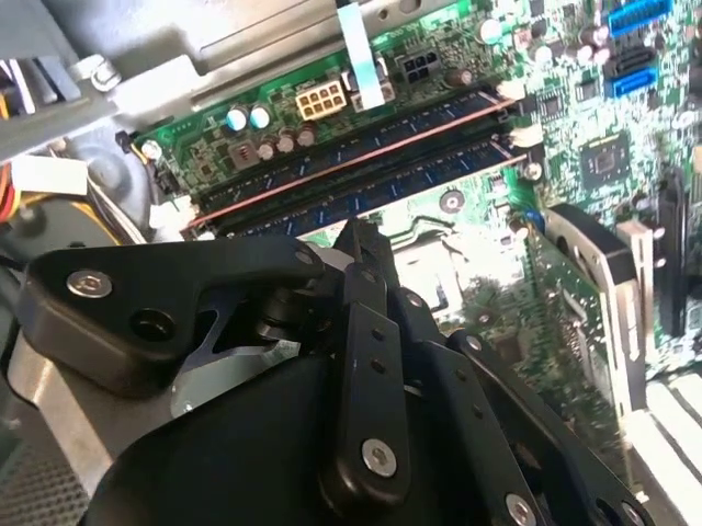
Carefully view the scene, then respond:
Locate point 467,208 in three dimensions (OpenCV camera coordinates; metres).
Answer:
(0.057, -0.026, 0.210)

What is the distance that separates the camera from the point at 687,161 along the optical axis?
0.200 m

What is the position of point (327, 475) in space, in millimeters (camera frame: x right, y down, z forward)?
(-3, 30, 61)

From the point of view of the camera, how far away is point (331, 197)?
0.192 meters

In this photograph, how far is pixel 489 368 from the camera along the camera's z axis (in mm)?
106

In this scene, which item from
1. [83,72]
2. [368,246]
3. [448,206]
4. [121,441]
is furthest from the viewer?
[448,206]

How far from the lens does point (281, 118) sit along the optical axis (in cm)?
18.3

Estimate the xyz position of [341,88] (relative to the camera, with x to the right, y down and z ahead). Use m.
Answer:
(-0.003, -0.069, 0.171)

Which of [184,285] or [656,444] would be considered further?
[656,444]

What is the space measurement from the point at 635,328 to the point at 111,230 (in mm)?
233

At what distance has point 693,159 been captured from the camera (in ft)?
0.653

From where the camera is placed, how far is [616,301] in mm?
155

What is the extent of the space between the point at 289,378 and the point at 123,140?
0.158 metres

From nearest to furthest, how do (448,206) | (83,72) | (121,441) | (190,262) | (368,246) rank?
(121,441)
(190,262)
(368,246)
(83,72)
(448,206)

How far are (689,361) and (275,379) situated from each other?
295 millimetres

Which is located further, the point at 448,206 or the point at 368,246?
the point at 448,206

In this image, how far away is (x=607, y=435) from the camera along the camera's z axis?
8.31 inches

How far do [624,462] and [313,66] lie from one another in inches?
9.01

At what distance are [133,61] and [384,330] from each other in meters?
0.173

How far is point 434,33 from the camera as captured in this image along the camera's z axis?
171mm

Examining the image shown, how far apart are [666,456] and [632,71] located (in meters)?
0.203

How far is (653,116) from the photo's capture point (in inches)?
7.49

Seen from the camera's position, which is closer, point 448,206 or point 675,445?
point 448,206
